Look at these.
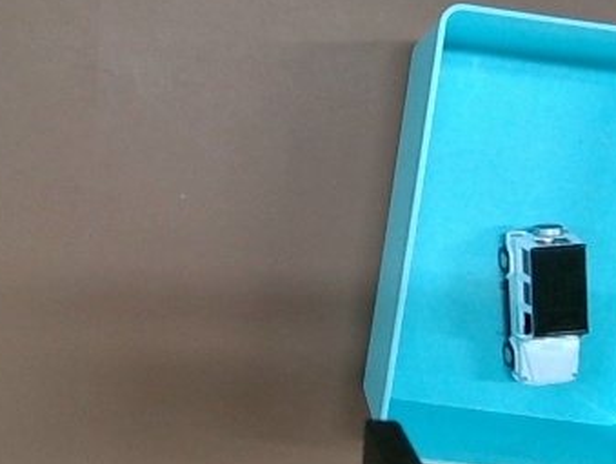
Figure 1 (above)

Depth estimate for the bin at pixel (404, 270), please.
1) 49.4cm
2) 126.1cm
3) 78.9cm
1
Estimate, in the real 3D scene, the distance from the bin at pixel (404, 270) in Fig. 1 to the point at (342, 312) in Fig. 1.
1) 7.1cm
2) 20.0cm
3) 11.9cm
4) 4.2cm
3
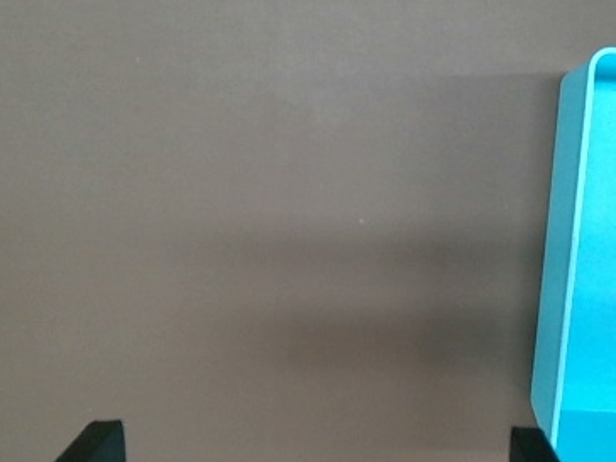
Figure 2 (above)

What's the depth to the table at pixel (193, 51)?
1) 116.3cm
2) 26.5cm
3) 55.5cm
3
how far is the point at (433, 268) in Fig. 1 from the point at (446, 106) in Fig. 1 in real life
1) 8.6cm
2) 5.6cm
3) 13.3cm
3
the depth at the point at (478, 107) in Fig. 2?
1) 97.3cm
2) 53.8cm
2
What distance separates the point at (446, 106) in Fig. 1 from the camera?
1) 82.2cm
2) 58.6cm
2
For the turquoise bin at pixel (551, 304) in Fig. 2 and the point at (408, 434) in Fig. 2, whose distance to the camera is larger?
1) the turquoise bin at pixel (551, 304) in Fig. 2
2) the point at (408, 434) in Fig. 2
2
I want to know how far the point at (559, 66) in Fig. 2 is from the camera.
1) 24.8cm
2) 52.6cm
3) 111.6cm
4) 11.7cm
2
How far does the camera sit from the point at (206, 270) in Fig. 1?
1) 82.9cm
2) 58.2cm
2
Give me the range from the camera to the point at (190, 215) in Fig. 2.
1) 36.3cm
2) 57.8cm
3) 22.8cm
2
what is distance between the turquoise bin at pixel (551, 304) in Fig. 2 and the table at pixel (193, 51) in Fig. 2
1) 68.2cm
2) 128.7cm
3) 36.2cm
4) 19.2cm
3
